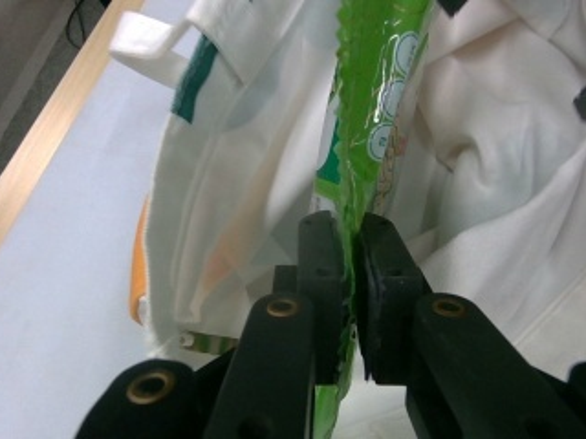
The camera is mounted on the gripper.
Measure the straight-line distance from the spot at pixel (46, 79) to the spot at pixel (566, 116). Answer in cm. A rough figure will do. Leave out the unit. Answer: 168
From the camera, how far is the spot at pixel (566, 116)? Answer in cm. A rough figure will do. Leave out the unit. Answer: 22
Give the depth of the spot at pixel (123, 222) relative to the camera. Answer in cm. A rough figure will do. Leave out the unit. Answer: 30
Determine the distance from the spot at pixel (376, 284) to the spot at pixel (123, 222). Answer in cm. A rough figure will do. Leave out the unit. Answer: 26
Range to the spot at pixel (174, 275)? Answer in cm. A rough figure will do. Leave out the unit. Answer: 15
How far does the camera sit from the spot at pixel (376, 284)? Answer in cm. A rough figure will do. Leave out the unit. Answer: 8
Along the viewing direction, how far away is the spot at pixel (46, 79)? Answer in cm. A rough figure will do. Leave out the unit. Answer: 145
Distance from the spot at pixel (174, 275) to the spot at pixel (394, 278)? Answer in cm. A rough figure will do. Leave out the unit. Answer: 10
